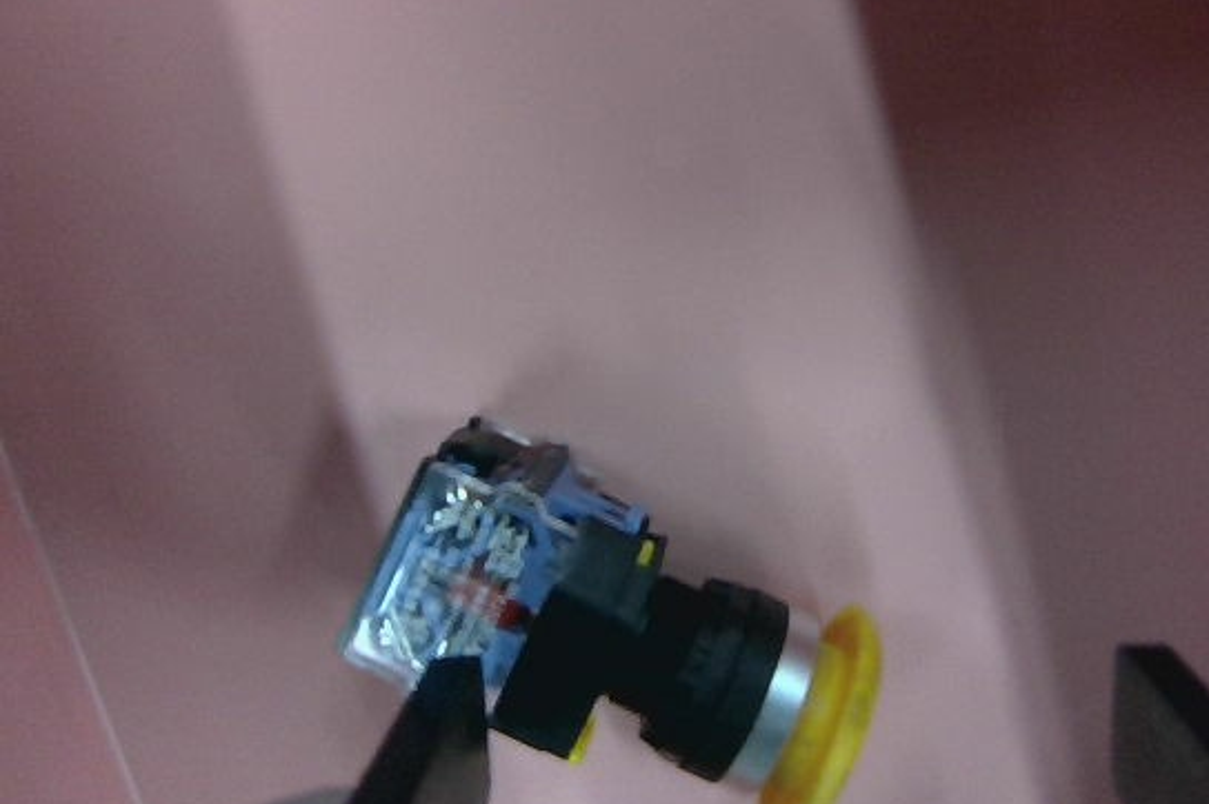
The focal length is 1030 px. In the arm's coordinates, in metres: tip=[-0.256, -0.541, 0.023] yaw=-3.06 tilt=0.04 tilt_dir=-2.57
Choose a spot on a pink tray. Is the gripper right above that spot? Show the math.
Pink tray: at (556, 145)
Where the gripper would land: (791, 674)
Error right in the image: about -0.035 m
Error up in the image: about 0.083 m
Image right, in the arm's axes = (cos(yaw), sin(yaw)) = (cos(-3.06), sin(-3.06)) = (-0.997, -0.082)
Image up, in the arm's axes = (-sin(yaw), cos(yaw)) = (0.082, -0.997)
Move = error right * image right + error up * image up = -0.035 * (-0.997, -0.082) + 0.083 * (0.082, -0.997) = (0.042, -0.080) m
New position = tip + move = (-0.256, -0.541) + (0.042, -0.080) = (-0.214, -0.621) m
Distance to move = sqrt(0.042^2 + (-0.080)^2) = 0.090 m
Lined up (within 0.02 m)? 0.090 >= 0.02, so no
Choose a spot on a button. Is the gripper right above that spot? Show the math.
Button: at (623, 636)
Where the gripper would land: (791, 674)
Error right in the image: about -0.025 m
Error up in the image: about 0.010 m
Image right, in the arm's axes = (cos(yaw), sin(yaw)) = (cos(-3.06), sin(-3.06)) = (-0.997, -0.082)
Image up, in the arm's axes = (-sin(yaw), cos(yaw)) = (0.082, -0.997)
Move = error right * image right + error up * image up = -0.025 * (-0.997, -0.082) + 0.010 * (0.082, -0.997) = (0.026, -0.008) m
New position = tip + move = (-0.256, -0.541) + (0.026, -0.008) = (-0.230, -0.549) m
Distance to move = sqrt(0.026^2 + (-0.008)^2) = 0.027 m
Lined up (within 0.02 m)? 0.027 >= 0.02, so no
